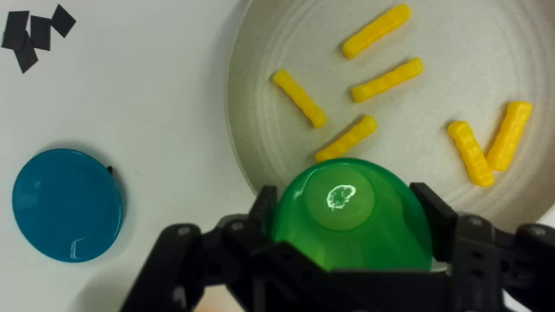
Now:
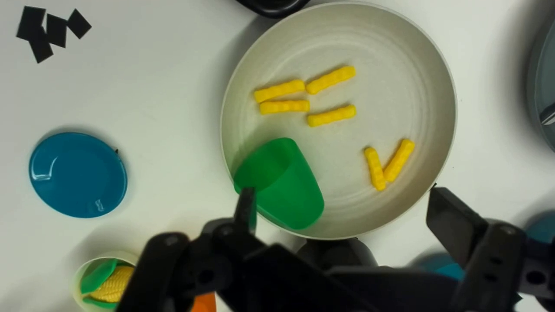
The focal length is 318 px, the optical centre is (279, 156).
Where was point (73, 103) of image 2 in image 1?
[59, 115]
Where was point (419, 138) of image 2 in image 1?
[537, 96]
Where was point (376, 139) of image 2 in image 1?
[463, 108]
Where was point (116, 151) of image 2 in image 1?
[109, 168]
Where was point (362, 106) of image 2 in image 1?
[431, 61]
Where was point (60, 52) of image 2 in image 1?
[46, 56]
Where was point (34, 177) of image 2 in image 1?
[17, 207]
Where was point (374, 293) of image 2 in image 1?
on the gripper
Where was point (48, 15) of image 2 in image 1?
[32, 17]
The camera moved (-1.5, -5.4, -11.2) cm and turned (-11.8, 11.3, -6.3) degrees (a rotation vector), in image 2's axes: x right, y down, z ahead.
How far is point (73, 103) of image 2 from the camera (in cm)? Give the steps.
Same point in image 1: (59, 115)
Lens distortion: small
With the camera's turn undone = (59, 115) rotated by (11.8, -11.3, 6.3) degrees = (-58, -4)
Disparity in x = -58 − 73 = -131 px
Pixels from centre = -58 − 279 = -337 px
Depth = (focal length × move right − pixels from centre × move ahead) / disparity = (318 × (-1.5) − (-337) × (-11.2)) / (-131) = (-477 − 3774.4) / (-131) = -4251.4 / (-131) = 32.5 cm
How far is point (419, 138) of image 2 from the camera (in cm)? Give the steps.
Same point in image 1: (537, 96)
Lens distortion: small
With the camera's turn undone = (537, 96) rotated by (11.8, -11.3, 6.3) degrees = (463, 61)
Disparity in y = 61 − 138 = -77 px
Pixels from centre = 61 − 156 = -95 px
Depth = (focal length × move down − pixels from centre × move ahead) / disparity = (318 × (-5.4) − (-95) × (-11.2)) / (-77) = (-1717.2 − 1064) / (-77) = -2781.2 / (-77) = 36.1 cm
